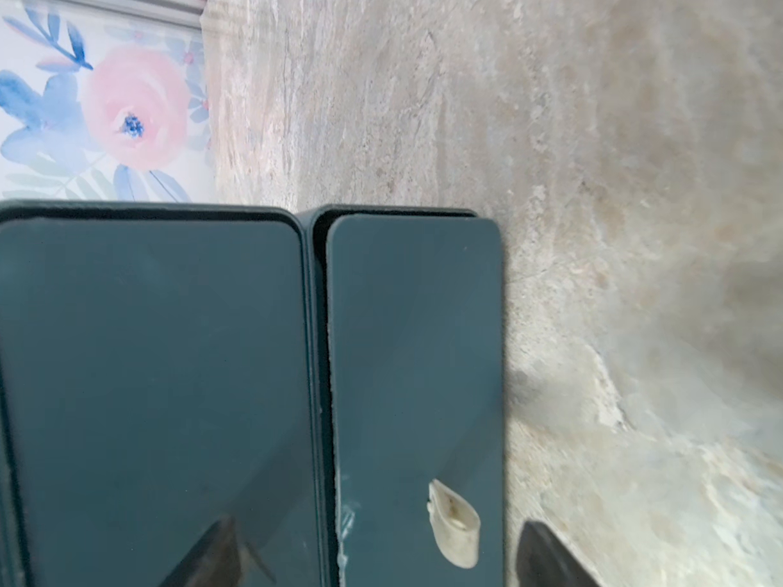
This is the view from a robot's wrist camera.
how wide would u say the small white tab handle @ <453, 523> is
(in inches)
0.6 in.
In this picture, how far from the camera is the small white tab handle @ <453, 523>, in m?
0.139 m.
